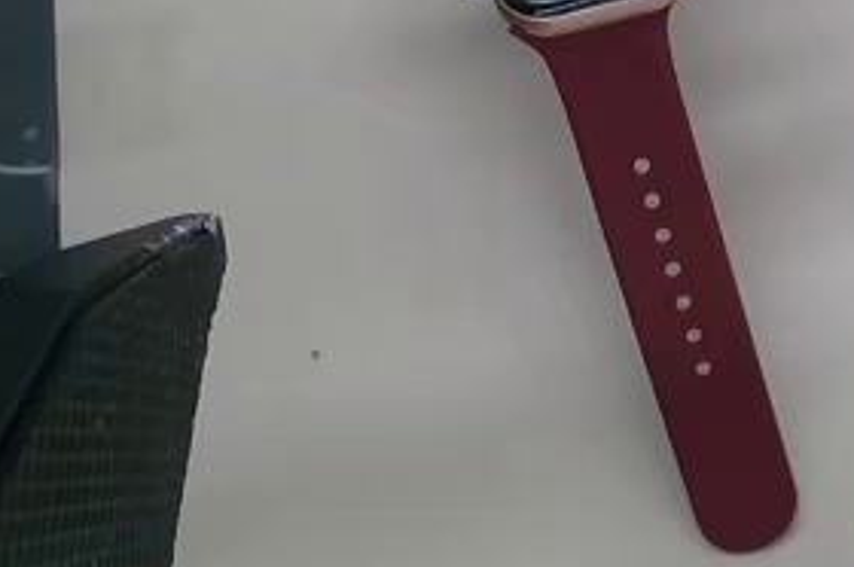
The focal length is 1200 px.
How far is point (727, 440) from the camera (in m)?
0.22
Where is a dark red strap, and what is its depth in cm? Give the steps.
Pixel: (611, 71)
Edges: (596, 31), (779, 538)
Span in pixels = sqrt((779 - 596)**2 + (538 - 31)**2) = 539 px
Physical span ~ 9.7 cm
Distance = focal length * physical span / span in pixels = 1200 * 9.7 / 539 = 21.6 cm
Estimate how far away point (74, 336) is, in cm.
7.2
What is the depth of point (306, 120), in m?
0.28
